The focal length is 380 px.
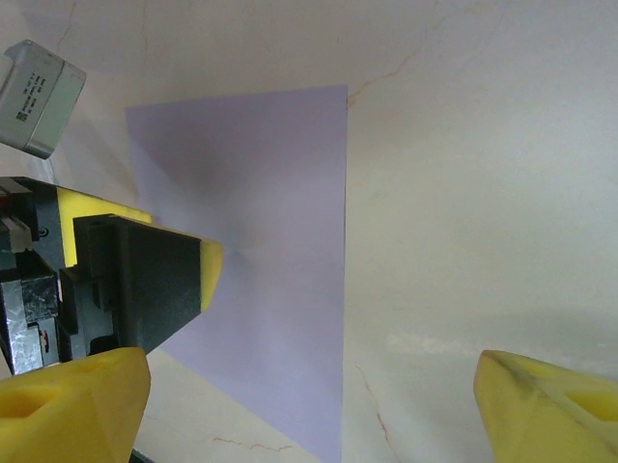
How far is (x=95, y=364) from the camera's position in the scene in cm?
8.1

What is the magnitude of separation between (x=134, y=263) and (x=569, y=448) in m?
0.143

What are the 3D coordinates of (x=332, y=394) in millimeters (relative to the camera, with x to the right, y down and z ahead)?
(13, 84, 194)

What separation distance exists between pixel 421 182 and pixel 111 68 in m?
0.251

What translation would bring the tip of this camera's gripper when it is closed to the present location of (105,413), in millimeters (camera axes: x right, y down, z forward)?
(-42, 4, -17)

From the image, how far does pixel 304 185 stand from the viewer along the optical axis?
17.7cm

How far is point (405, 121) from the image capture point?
0.138 meters

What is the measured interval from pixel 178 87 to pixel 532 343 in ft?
0.722

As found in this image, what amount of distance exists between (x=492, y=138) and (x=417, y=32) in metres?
0.045

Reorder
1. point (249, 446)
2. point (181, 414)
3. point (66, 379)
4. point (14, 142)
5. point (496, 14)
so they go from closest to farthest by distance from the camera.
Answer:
point (66, 379) < point (496, 14) < point (14, 142) < point (249, 446) < point (181, 414)

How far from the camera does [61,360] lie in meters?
0.158

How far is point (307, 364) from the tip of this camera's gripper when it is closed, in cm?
11.4

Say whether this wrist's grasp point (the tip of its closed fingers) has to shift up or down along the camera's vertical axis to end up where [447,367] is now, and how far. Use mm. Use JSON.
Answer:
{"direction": "down", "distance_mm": 19}

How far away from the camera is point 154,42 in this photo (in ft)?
0.761

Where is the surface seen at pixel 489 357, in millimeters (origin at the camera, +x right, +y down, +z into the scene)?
(43, 29, 88)

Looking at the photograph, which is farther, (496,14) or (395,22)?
(395,22)

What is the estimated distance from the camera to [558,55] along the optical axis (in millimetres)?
105

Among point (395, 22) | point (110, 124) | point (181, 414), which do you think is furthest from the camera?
point (181, 414)

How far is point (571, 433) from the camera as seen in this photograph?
2.43 inches

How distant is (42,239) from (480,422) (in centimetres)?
24.6

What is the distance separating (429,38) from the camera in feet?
0.415

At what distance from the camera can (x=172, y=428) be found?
342mm

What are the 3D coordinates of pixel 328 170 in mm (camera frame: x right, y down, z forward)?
(9, -27, 165)

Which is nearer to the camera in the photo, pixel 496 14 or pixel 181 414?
pixel 496 14

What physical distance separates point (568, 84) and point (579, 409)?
0.284ft

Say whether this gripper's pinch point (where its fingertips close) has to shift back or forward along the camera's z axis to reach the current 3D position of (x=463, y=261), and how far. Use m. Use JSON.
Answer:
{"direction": "forward", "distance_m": 0.041}

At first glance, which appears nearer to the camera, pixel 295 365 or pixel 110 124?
pixel 295 365
